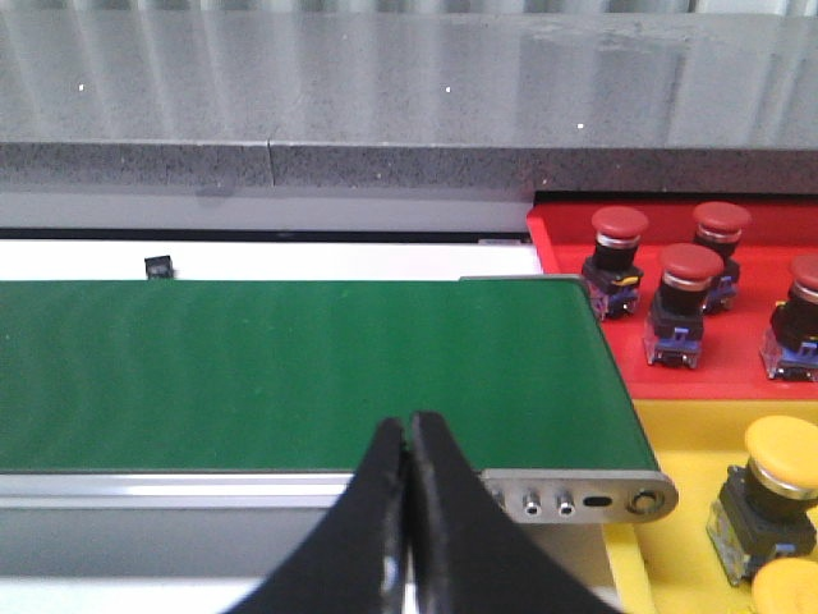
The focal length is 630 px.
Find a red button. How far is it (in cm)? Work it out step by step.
Location: (617, 223)
Edges: (592, 222), (648, 222)
Size in pixels = 648 − 592 = 56 px
Real size ≈ 3.7 cm
Depth = focal length × real size ÷ size in pixels = 630 × 3.7 ÷ 56 = 41.6 cm
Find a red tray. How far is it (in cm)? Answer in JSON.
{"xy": [782, 230], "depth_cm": 54.3}
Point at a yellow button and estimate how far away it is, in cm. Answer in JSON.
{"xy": [782, 441], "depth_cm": 26.8}
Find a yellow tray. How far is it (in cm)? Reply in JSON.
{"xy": [666, 566], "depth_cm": 30.3}
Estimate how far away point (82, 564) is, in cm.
30.0
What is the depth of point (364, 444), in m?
0.280
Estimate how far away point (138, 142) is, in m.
0.521
